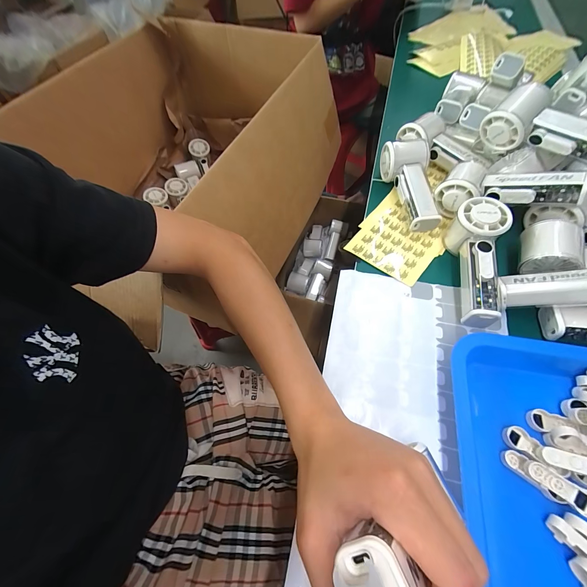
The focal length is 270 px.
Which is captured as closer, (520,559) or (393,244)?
(520,559)

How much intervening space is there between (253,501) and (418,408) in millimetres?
295

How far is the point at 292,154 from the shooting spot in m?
0.482

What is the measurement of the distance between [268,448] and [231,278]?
0.323 meters

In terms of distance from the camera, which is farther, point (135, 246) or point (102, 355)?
point (102, 355)

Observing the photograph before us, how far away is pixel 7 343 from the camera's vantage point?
0.619 feet

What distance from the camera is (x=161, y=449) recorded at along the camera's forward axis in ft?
1.205

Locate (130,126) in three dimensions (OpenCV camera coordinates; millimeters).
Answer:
(-386, -394, 647)

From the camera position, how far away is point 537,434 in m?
0.258

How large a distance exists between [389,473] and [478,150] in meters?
0.496

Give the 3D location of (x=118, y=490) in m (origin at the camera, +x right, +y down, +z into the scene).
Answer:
(-0.193, 0.218, 0.302)

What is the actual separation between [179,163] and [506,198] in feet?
2.538

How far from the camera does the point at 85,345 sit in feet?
0.876

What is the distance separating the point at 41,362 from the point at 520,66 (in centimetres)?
70.1

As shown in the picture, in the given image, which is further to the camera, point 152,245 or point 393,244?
point 393,244

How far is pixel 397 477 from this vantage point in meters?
0.140

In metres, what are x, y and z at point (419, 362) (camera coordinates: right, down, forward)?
(0.140, 0.076, 0.302)

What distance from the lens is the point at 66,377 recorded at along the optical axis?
0.243m

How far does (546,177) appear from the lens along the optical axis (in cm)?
32.2

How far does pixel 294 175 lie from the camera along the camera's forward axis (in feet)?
1.619

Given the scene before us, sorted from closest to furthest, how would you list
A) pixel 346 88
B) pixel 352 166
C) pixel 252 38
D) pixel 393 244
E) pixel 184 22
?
pixel 393 244 → pixel 252 38 → pixel 184 22 → pixel 346 88 → pixel 352 166

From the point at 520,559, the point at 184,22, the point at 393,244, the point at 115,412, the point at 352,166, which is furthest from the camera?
the point at 352,166

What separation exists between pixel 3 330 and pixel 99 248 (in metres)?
0.083
